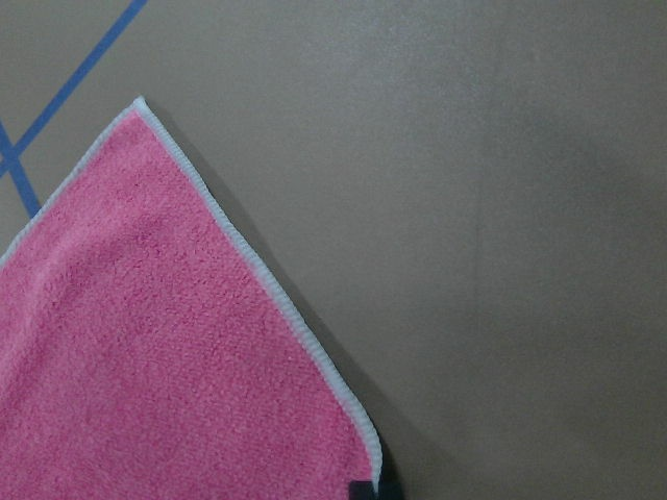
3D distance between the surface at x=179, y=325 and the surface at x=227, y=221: 50 millimeters
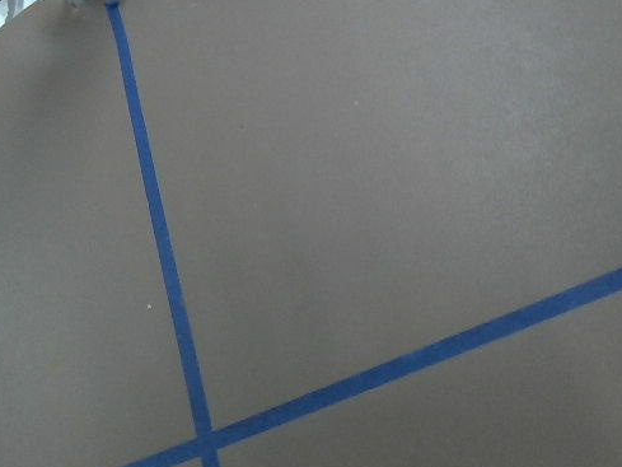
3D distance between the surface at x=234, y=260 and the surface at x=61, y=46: 264 millimeters
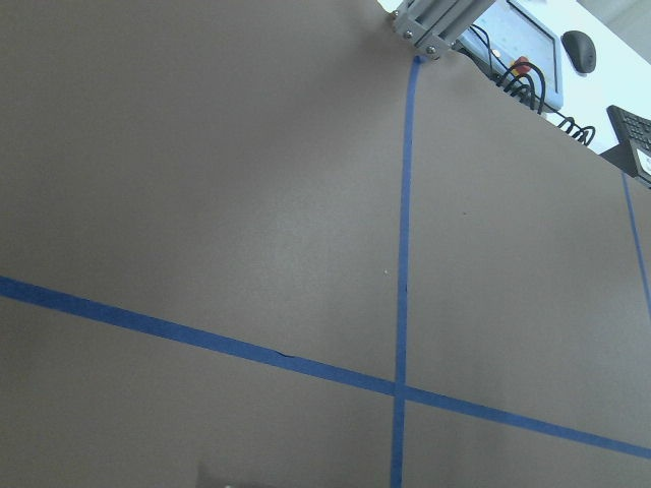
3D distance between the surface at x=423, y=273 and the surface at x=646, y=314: 365 millimeters
